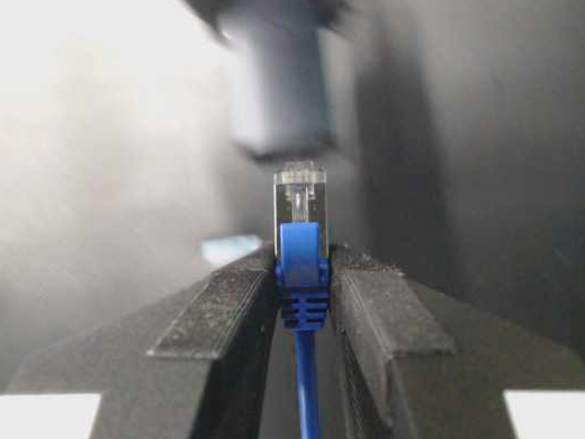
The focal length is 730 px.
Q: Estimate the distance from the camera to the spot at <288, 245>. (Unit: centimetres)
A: approximately 15.3 cm
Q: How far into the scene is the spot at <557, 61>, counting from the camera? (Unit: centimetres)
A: approximately 22.8 cm
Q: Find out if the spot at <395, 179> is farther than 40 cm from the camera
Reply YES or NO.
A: NO
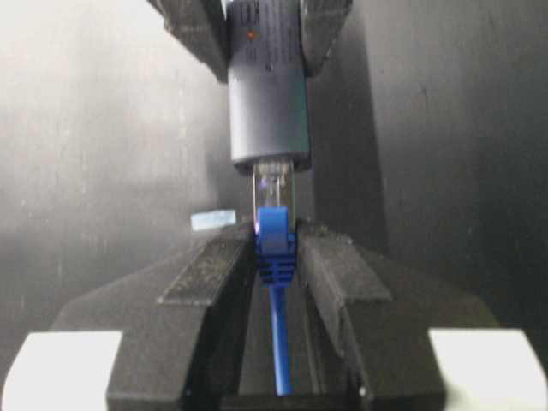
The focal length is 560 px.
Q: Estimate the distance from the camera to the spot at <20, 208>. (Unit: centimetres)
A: approximately 22.5 cm
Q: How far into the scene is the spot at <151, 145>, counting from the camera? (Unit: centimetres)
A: approximately 22.6 cm
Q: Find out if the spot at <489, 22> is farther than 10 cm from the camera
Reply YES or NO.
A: YES
